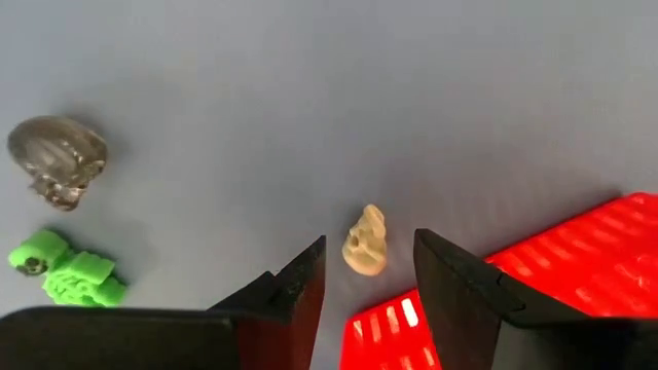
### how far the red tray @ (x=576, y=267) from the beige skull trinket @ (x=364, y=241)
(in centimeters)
6.9 cm

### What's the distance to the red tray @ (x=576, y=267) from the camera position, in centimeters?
10.6 cm

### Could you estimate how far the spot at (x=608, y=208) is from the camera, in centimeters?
12.2 cm

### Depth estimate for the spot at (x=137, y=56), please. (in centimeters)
8.9 cm

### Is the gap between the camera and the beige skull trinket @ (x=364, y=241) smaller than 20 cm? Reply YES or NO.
YES

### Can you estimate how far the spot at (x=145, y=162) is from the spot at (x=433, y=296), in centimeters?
9.3 cm

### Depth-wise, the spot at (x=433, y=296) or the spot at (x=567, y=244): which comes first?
The spot at (x=433, y=296)

